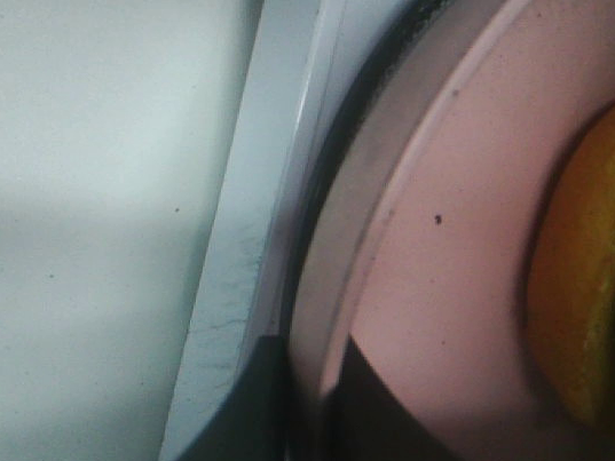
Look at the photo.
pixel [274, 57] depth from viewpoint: 15.0cm
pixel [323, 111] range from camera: 14.5cm
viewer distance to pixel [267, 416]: 8.5cm
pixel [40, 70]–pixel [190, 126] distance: 4.6cm
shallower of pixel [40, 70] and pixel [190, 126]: pixel [40, 70]
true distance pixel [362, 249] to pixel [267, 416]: 2.8cm
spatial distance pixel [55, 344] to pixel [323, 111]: 10.3cm
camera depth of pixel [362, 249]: 8.6cm
